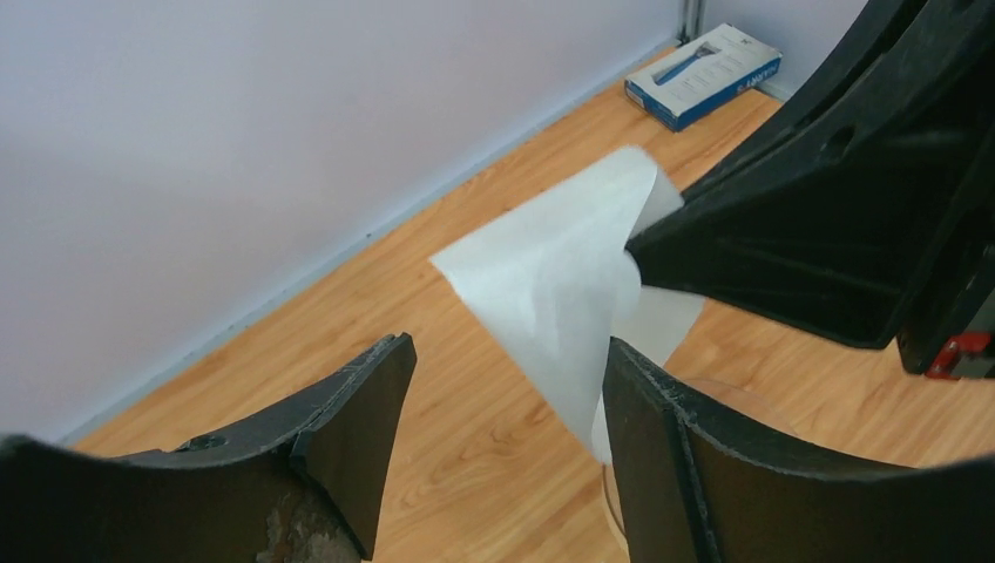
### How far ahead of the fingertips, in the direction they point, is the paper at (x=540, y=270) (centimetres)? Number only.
2.7

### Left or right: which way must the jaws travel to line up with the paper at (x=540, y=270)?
right

